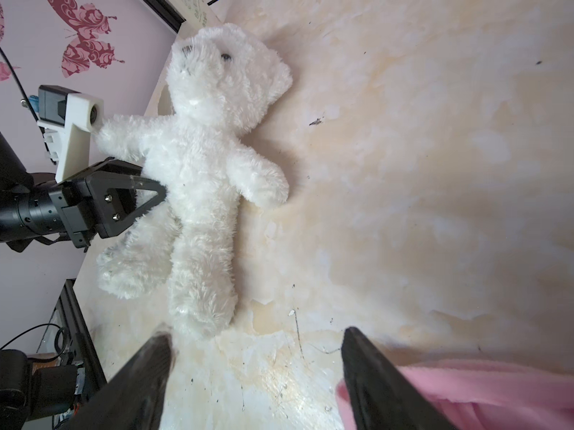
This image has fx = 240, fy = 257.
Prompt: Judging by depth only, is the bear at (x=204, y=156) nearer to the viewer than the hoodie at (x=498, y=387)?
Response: no

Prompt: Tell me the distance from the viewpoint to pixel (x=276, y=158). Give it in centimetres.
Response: Depth: 27.7 cm.

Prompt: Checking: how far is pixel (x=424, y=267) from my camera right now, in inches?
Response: The depth is 7.0 in.

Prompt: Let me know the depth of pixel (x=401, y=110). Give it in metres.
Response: That's 0.215 m.

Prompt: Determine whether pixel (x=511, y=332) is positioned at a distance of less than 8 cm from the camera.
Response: no

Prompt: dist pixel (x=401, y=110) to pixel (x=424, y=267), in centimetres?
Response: ~12.2 cm

